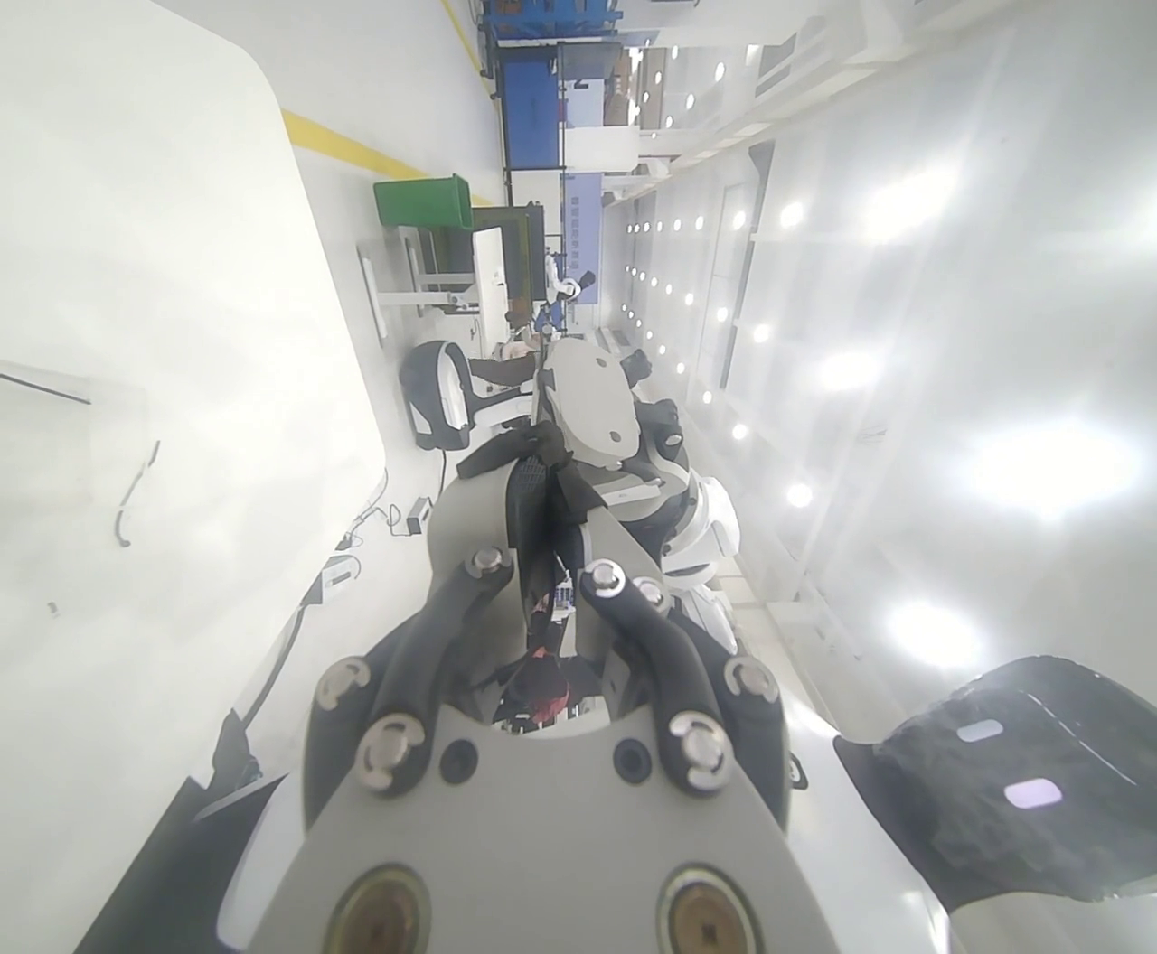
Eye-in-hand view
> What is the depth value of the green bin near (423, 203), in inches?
It's about 85.1 inches away.
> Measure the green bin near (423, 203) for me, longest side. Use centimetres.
About 50.0 centimetres, I think.
